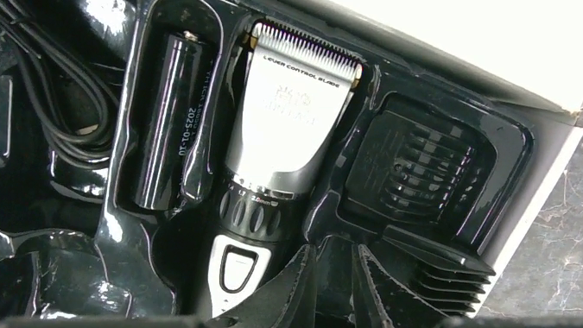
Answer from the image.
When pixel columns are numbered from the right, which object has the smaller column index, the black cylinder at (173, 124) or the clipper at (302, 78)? the clipper
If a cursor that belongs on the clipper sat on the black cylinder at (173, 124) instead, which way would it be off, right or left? left
